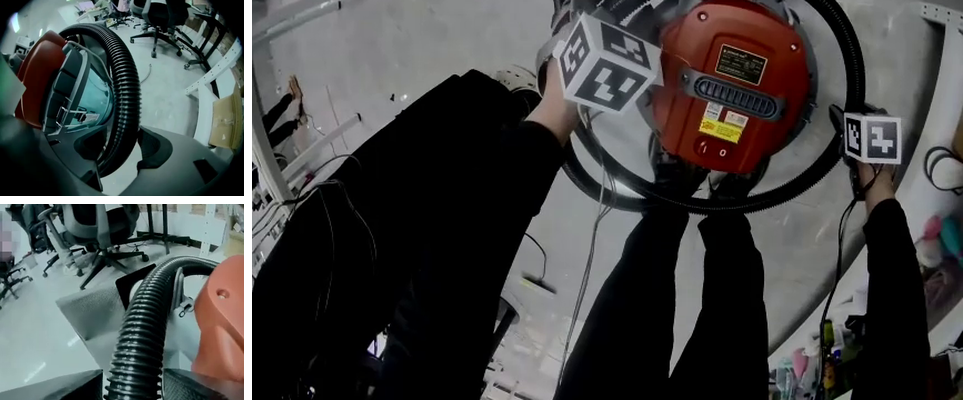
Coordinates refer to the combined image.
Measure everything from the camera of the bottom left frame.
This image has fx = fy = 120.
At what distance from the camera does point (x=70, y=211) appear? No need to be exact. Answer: ~51 centimeters
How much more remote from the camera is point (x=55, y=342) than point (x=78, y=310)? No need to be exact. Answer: ~48 centimeters
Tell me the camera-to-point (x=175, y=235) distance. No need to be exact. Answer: ~132 centimeters
